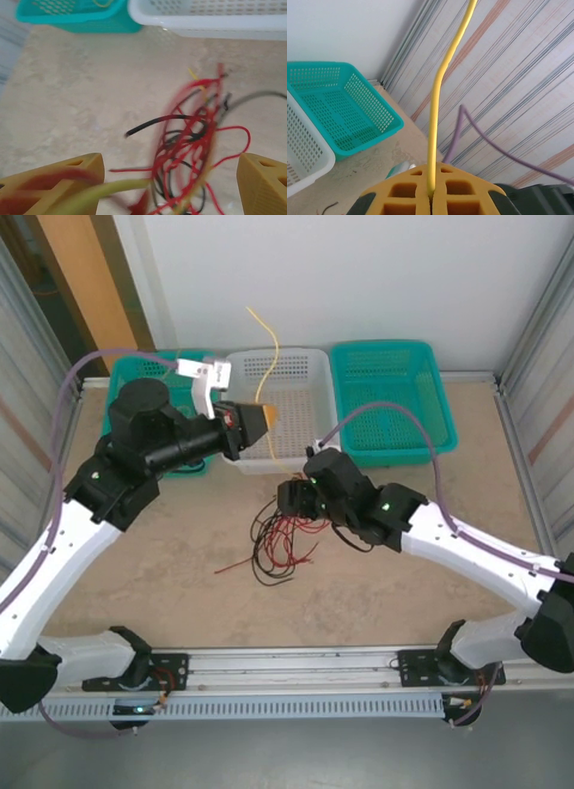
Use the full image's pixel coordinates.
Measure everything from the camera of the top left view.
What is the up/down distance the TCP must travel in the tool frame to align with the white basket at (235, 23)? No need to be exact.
up 3 cm
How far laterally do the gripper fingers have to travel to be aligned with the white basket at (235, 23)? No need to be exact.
right 7 cm
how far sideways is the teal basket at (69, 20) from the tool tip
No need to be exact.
left 16 cm
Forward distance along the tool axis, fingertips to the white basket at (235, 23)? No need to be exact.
16 cm
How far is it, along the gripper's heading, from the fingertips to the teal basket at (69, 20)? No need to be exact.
28 cm
